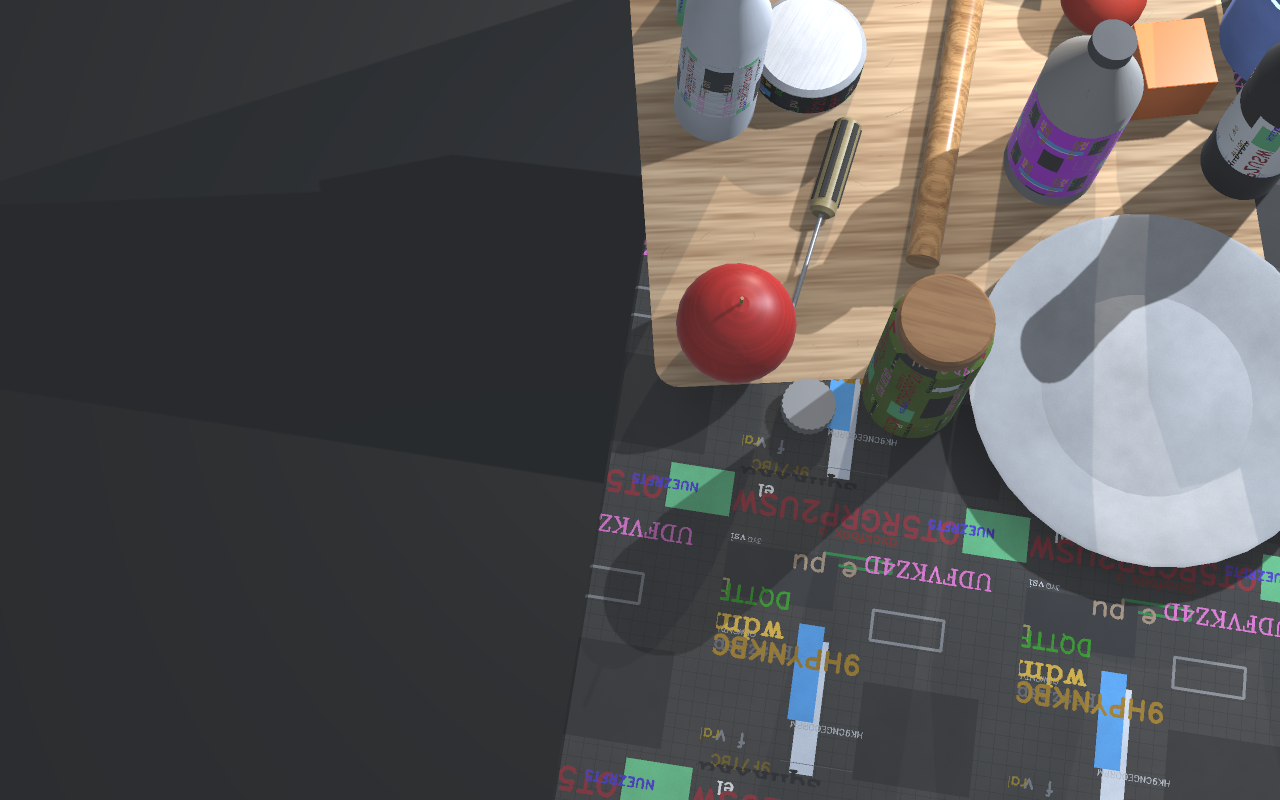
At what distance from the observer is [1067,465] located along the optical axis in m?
1.461

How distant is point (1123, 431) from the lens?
4.830 feet

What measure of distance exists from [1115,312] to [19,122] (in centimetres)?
133.1

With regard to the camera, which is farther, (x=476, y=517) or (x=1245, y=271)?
(x=476, y=517)

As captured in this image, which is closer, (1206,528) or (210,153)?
(1206,528)

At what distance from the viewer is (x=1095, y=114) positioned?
1.398 metres

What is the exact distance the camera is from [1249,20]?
4.984ft

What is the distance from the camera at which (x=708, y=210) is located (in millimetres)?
1518

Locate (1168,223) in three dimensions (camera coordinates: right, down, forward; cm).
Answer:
(38.2, -12.8, 150.5)

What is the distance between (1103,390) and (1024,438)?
7.2cm

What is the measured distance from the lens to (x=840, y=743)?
1.399 meters

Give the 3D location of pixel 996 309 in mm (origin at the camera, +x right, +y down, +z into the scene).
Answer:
(254, -64, 1481)

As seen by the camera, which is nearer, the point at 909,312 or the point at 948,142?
the point at 909,312

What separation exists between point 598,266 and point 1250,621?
1.008 metres

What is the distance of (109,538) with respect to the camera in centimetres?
216.1

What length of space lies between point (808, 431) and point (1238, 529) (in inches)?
11.97

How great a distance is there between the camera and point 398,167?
7.565 ft
